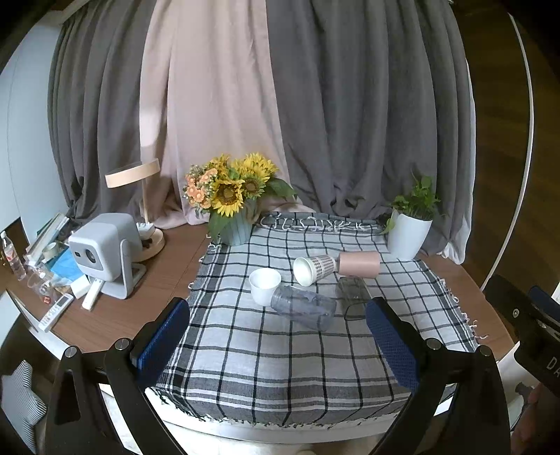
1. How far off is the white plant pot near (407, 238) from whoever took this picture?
about 22.3in
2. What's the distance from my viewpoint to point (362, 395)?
about 10.6in
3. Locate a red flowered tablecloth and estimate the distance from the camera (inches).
not visible
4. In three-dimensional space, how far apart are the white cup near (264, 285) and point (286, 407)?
about 10.3in
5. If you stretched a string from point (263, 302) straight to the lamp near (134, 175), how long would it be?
about 18.2in
